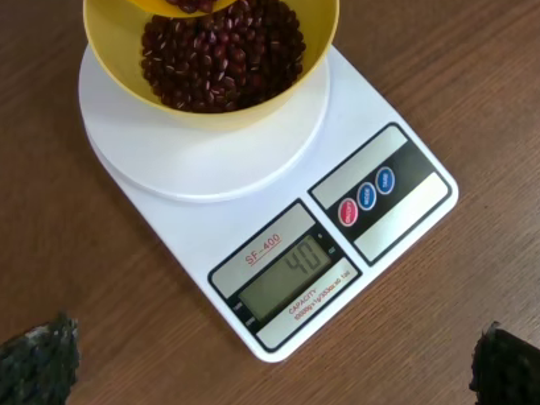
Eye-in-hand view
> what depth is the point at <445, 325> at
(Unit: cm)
24.8 cm
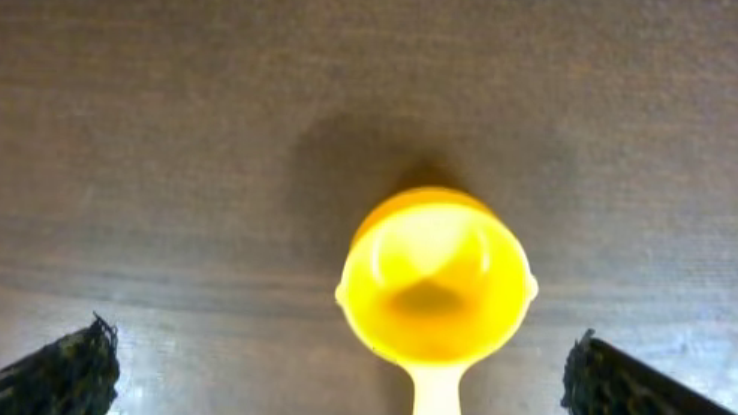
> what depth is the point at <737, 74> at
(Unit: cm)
18.1 cm
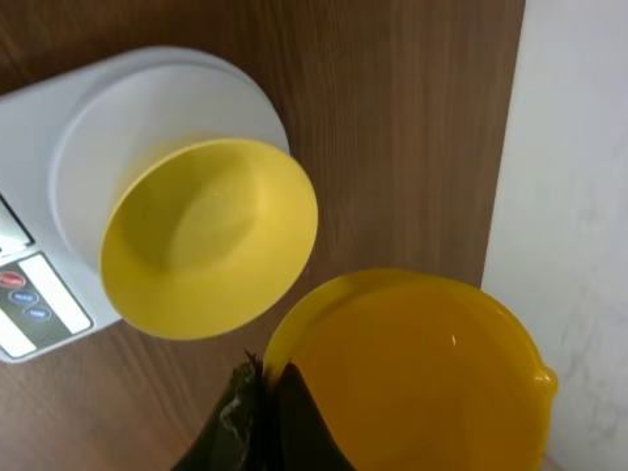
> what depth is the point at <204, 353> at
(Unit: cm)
37.0 cm
